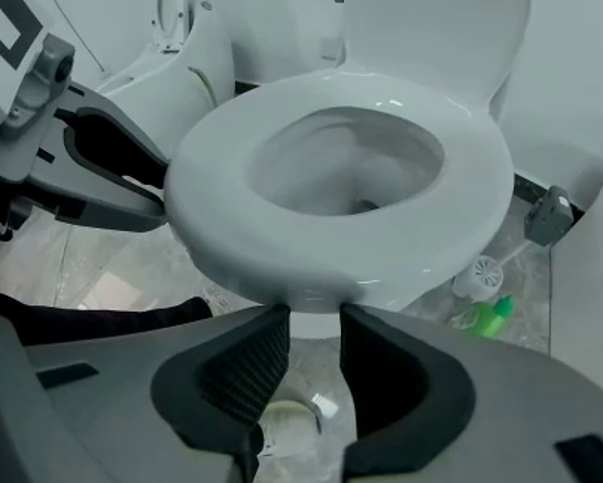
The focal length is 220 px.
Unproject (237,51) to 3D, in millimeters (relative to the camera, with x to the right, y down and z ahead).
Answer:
(-368, -1003, 939)

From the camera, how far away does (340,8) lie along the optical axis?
20.93 inches

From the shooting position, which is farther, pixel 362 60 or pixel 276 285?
pixel 362 60

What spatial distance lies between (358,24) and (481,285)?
0.669 meters

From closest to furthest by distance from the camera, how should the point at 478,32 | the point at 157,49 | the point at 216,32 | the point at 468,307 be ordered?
the point at 478,32, the point at 468,307, the point at 216,32, the point at 157,49

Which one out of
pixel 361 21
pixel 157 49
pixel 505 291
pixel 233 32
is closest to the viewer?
pixel 361 21

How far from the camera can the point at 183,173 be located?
14.6 centimetres

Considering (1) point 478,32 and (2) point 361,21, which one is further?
(2) point 361,21

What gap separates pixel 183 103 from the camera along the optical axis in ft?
2.439

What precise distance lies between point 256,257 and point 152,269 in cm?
74.0

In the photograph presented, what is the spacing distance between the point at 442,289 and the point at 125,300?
95.8 cm

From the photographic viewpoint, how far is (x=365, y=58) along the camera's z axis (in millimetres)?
361

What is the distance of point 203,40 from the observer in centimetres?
63.3

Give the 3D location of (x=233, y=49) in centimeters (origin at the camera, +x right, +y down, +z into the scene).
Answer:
(-39.9, -102.4, 94.5)

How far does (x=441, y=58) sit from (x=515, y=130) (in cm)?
50.9

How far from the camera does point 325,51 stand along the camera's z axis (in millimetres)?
707

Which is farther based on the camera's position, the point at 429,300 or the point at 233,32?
the point at 233,32

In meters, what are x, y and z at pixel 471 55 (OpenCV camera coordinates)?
(0.303, -0.316, 0.253)

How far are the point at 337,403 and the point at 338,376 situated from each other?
0.063 metres

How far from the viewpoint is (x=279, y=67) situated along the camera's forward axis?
0.896m

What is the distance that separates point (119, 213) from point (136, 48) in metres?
1.300

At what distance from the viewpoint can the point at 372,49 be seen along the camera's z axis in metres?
0.342

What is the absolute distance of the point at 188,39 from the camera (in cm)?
59.6
